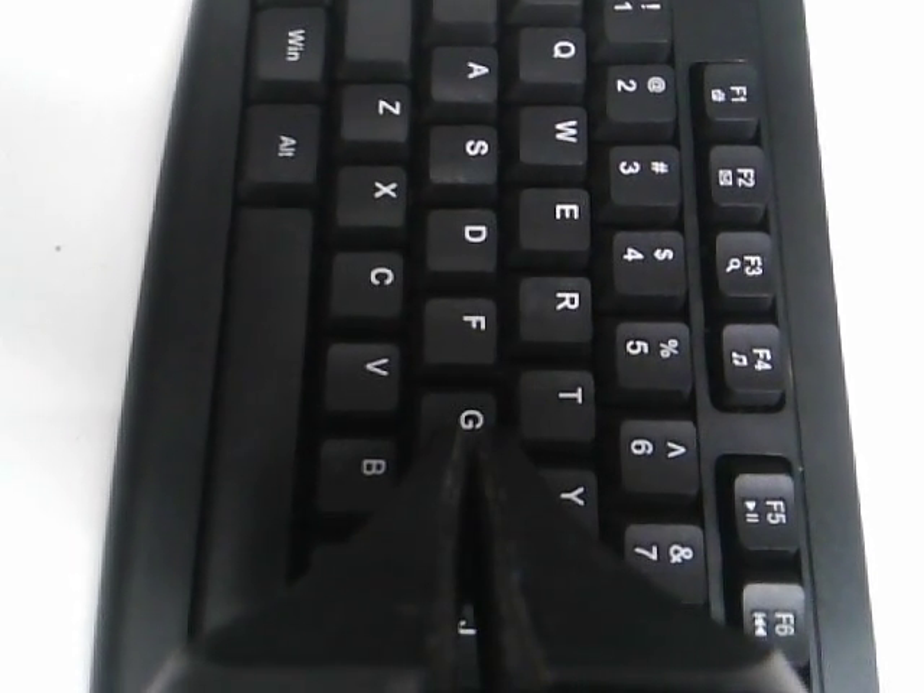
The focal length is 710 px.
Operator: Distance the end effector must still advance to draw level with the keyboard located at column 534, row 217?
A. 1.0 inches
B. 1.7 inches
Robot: B
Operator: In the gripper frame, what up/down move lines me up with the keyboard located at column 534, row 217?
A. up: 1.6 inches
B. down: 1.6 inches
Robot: A
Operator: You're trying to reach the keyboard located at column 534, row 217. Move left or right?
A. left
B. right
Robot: B
